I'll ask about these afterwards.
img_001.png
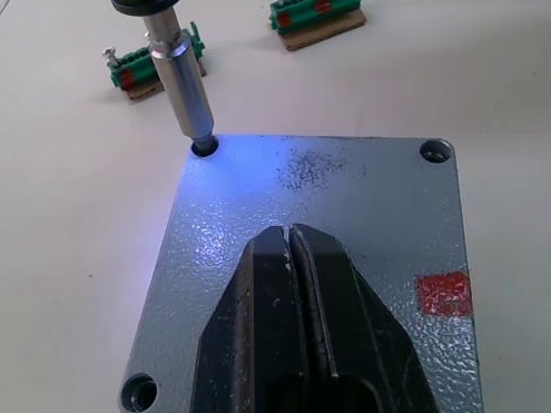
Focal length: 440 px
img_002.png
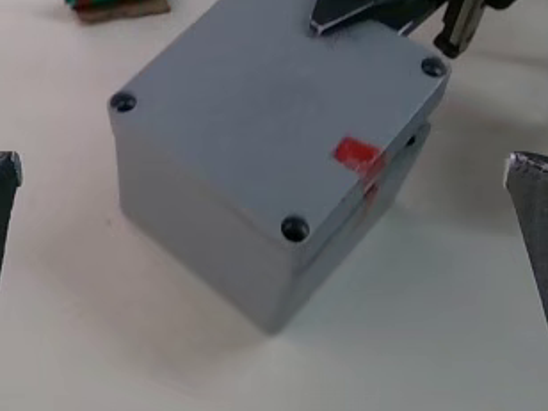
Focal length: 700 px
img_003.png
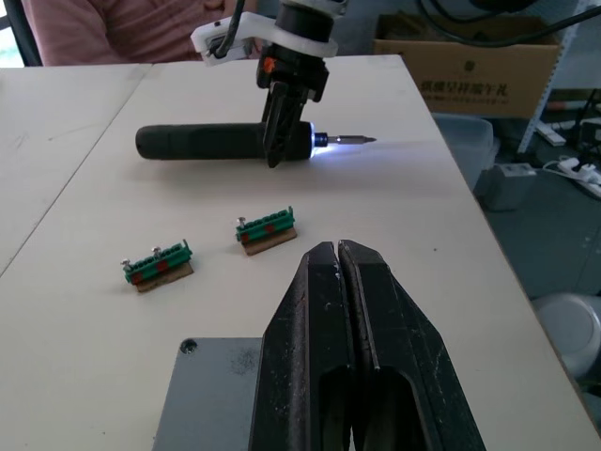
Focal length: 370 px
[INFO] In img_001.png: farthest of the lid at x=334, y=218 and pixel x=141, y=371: lid at x=334, y=218
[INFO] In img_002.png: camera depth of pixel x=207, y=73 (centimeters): 20.7
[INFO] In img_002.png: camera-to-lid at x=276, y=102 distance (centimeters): 20.5
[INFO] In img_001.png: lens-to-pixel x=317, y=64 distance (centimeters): 22.4
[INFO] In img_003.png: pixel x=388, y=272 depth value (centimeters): 7.5
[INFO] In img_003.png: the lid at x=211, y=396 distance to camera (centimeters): 15.6
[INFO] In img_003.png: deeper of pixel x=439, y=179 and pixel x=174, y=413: pixel x=439, y=179
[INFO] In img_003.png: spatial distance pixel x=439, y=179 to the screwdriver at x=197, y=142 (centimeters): 23.6
